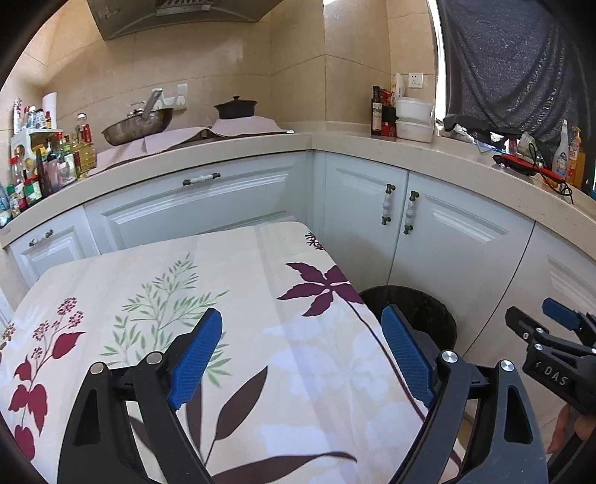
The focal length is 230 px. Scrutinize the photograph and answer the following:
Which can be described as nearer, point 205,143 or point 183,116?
point 205,143

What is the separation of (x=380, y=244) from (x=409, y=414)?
56.4cm

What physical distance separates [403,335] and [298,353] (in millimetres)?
157

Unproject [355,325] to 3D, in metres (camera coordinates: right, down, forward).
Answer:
(0.062, 0.088, 0.249)

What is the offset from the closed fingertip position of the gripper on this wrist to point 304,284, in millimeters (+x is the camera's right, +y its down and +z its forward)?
(5, 13, 187)

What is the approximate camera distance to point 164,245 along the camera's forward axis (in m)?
0.42

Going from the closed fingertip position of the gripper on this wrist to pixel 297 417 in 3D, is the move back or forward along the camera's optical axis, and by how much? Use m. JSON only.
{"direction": "forward", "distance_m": 0.029}

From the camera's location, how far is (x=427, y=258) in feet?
1.77

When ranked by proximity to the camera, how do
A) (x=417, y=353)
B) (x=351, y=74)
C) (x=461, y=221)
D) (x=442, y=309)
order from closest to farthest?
(x=417, y=353) < (x=461, y=221) < (x=442, y=309) < (x=351, y=74)

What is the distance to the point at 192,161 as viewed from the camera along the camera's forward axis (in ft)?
1.85

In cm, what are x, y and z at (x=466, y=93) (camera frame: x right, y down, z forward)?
(76.7, -72.4, 65.2)

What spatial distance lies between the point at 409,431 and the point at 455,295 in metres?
0.46

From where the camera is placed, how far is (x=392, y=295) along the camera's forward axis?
57.1 centimetres

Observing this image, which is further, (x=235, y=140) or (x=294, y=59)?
(x=294, y=59)

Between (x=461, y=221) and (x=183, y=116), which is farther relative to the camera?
(x=183, y=116)

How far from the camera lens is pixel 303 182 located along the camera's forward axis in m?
0.83

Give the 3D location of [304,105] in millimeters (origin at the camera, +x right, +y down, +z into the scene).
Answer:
(17, -659, 892)

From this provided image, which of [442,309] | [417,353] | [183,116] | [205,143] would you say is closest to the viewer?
[417,353]

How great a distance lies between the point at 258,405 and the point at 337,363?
0.291 ft

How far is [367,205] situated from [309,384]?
57.7cm

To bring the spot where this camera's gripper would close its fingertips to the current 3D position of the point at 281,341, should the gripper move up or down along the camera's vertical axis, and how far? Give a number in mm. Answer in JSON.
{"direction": "down", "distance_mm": 65}

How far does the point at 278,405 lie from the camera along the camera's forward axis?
0.17m

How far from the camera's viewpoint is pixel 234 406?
165 mm

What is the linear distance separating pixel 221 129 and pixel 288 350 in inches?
30.09

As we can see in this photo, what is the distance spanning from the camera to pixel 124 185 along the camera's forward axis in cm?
47.2

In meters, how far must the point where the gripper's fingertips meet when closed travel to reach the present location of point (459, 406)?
0.10

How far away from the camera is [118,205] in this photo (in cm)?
49.2
